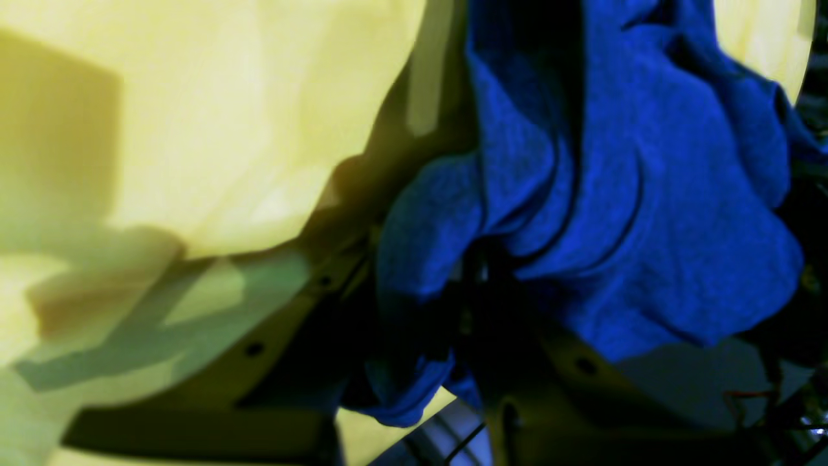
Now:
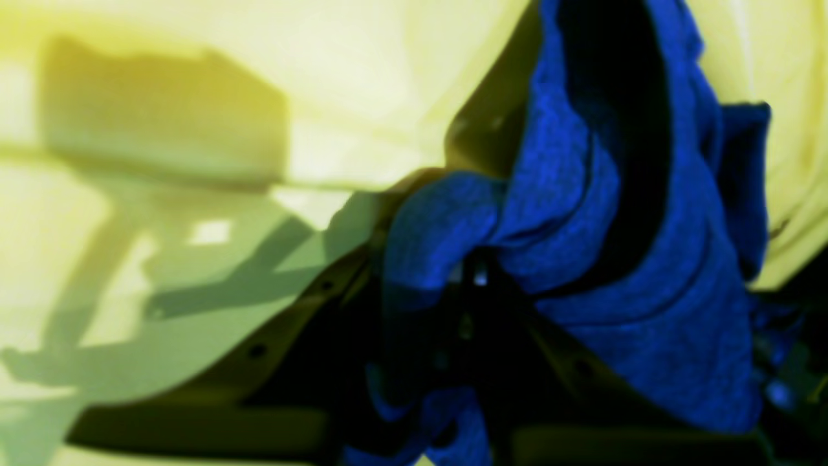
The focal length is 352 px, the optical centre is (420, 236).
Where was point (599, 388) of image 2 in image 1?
on the gripper
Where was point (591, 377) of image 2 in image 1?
on the gripper
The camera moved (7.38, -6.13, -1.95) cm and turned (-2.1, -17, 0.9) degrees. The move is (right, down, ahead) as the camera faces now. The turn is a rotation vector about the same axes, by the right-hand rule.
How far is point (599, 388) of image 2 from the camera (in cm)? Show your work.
Same point in image 1: it moves with the camera, so can't triangulate
Depth by eye ~ 5.7 cm
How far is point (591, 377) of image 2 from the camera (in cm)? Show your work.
Same point in image 1: it moves with the camera, so can't triangulate
Depth by eye ~ 5.9 cm
